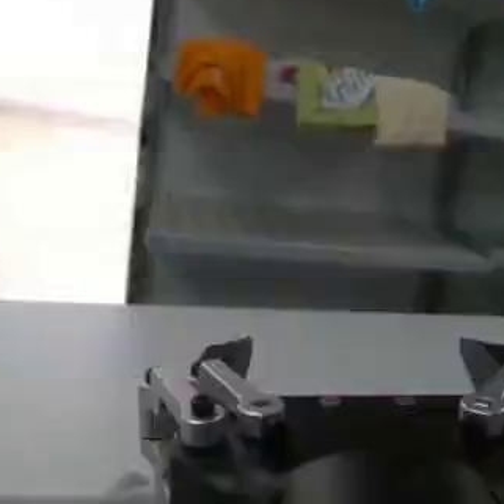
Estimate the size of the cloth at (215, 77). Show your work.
Physical size ≈ 18.3 cm
Edge pixels: (175, 76), (262, 79)
Size in the image = √((262 − 175)² + (79 − 76)²) = 87 px
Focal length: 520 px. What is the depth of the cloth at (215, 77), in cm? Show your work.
Depth = focal length × physical size ÷ size in the image = 520 × 18.3 ÷ 87 = 109.4 cm
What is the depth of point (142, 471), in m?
0.352
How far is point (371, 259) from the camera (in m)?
1.278
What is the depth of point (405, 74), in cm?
163.7
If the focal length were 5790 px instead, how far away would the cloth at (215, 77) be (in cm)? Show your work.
Depth = focal length × physical size ÷ size in the image = 5790 × 18.3 ÷ 87 = 1217.9 cm
